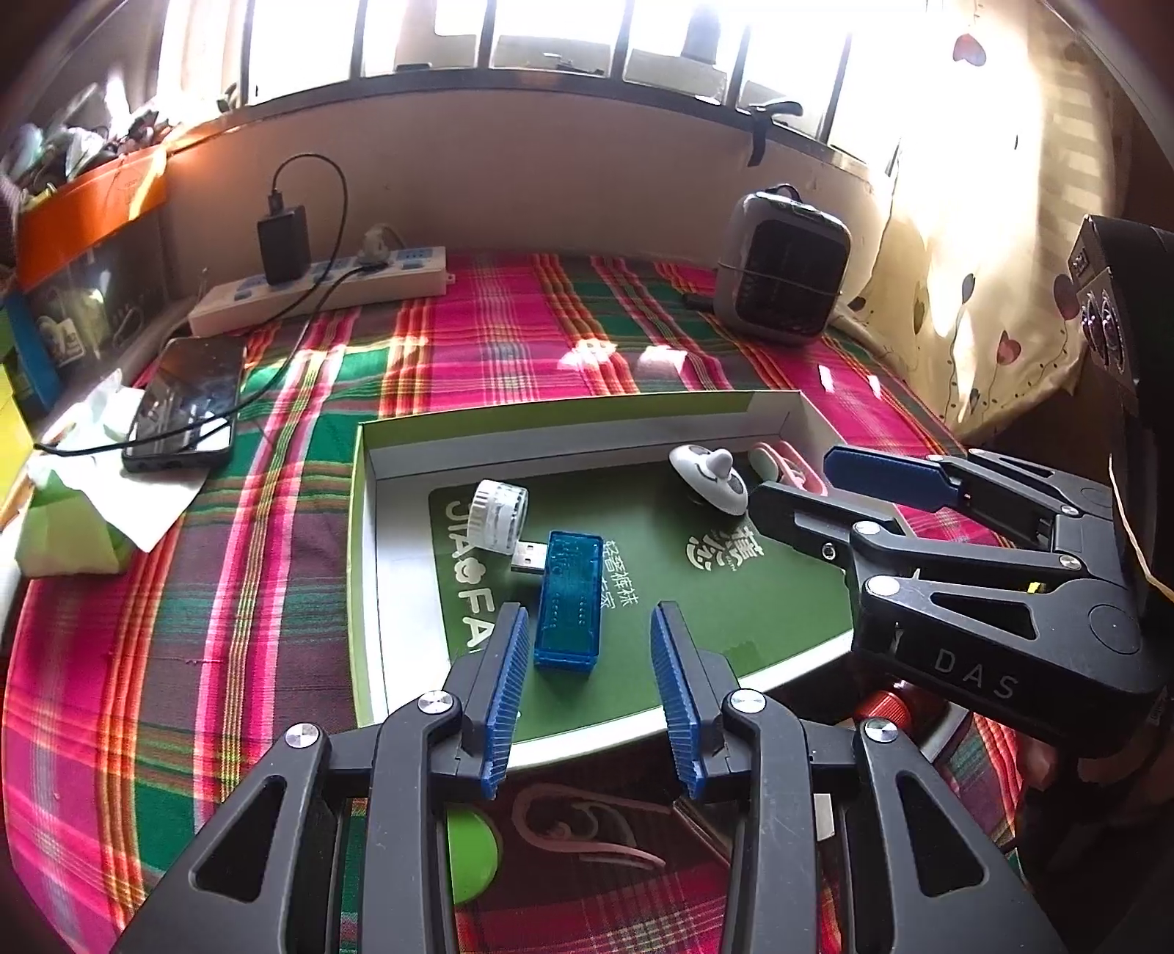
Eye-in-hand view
- Hey, the place where the shallow green-rimmed box at (425, 597) is: how would the translucent blue USB module at (572, 581) have to move to get there, in the camera's left/right, up/down and forward/back?
- 5.7 cm left, 0.8 cm down and 0.1 cm forward
- if the fingers only open to 1 cm, is the translucent blue USB module narrow enough for them?
- no
